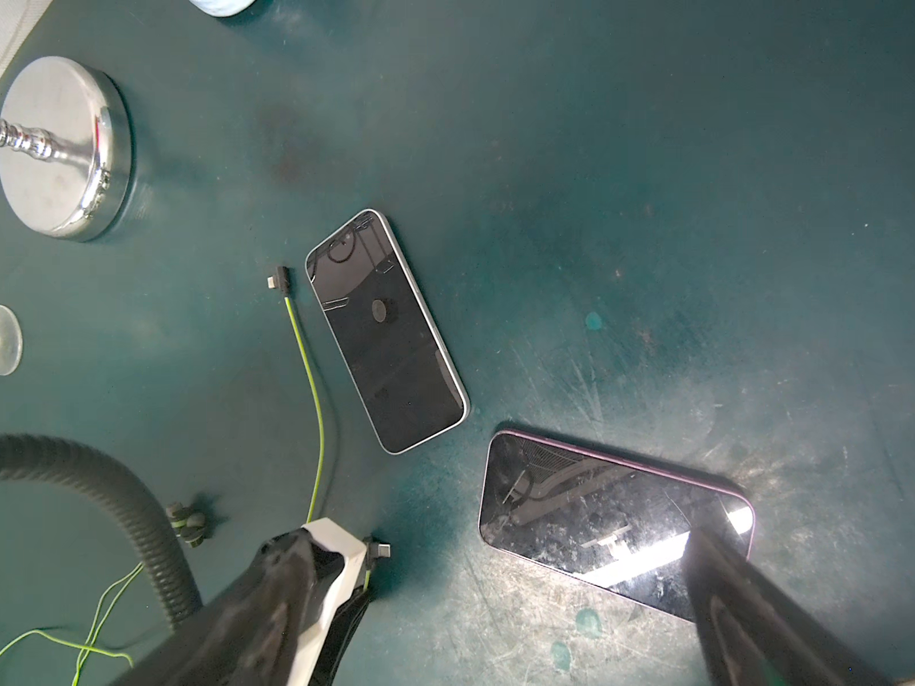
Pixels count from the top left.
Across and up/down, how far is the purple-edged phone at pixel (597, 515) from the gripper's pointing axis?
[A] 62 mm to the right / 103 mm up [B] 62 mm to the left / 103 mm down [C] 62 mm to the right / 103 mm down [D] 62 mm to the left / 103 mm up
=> [C] 62 mm to the right / 103 mm down
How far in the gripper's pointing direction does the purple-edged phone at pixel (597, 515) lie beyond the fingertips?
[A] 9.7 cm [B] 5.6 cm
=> [A] 9.7 cm
